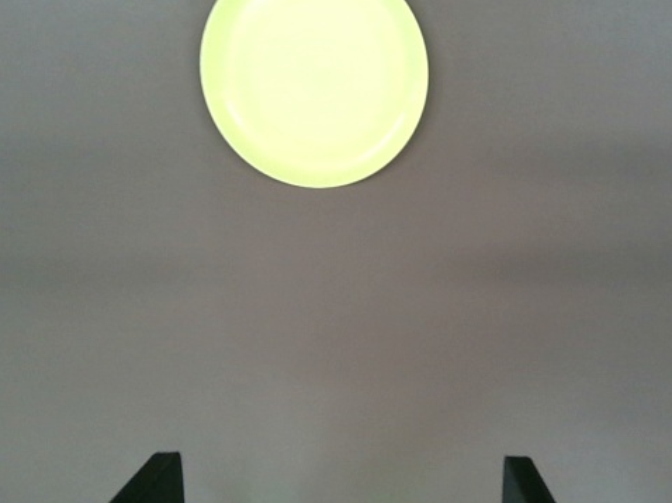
### How far ahead of the fingertips is the yellow plate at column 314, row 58, measured along the gripper's pointing direction? (in inches) No need to be exact. Tell me briefly.
12 inches ahead.

### How far above or below the gripper's pointing line is the yellow plate in the wrist camera image? (in inches) No need to be exact. Tell me briefly.
8 inches up relative to the gripper axis.

### Give the lateral move that would center the gripper on the yellow plate. (in inches) No need to be exact. Tell me briefly.
It's 2 inches to the left.

